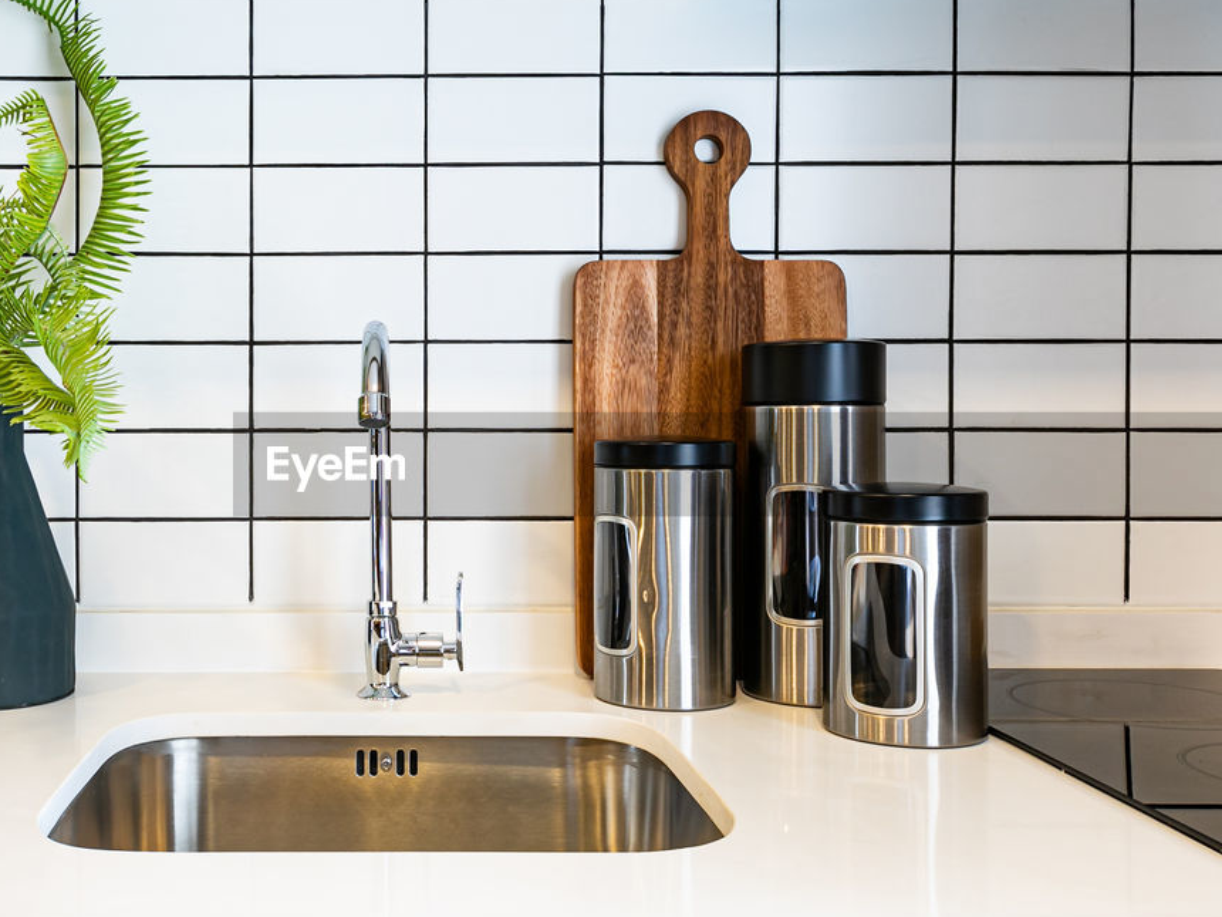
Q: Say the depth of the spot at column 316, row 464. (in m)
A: approximately 1.015 m
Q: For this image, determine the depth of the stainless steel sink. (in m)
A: approximately 0.893 m
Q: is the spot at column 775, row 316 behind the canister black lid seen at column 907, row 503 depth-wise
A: yes
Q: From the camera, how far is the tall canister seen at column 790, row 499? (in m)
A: approximately 0.904 m
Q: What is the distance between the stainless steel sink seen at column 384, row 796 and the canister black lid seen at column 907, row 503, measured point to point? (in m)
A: approximately 0.425 m
